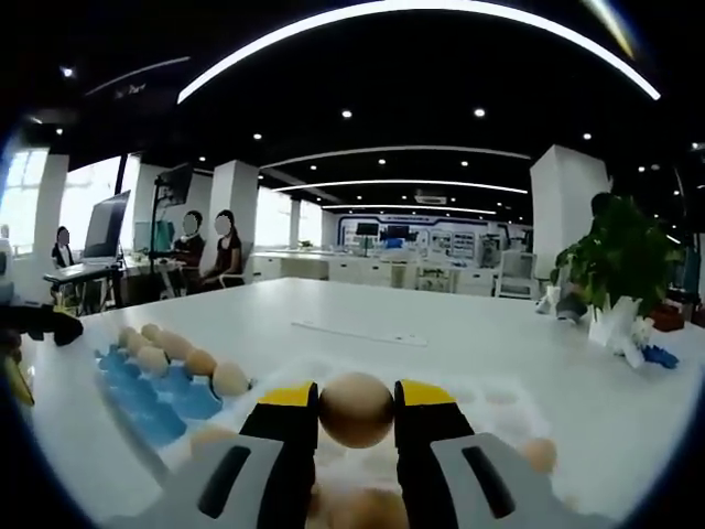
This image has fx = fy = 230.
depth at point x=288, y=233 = 610 centimetres.
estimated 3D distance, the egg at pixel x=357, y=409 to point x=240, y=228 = 507 centimetres.
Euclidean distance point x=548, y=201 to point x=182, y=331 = 407 centimetres.
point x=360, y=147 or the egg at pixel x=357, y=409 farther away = Point x=360, y=147.
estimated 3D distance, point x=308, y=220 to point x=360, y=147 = 266 centimetres.
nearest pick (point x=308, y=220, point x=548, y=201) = Point x=548, y=201.
